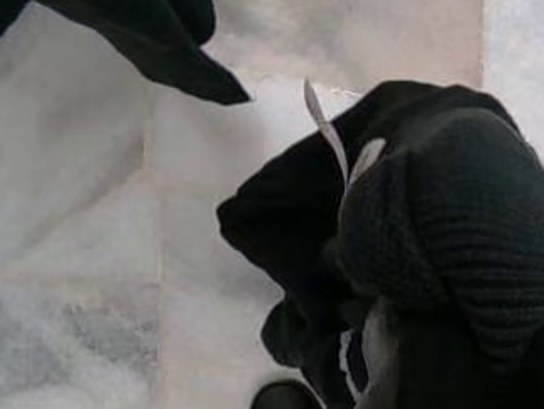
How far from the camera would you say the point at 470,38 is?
661 mm
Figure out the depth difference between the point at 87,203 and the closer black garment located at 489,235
599 mm
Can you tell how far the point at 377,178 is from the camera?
87 mm
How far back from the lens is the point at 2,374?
658 mm
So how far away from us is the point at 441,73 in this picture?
658 mm
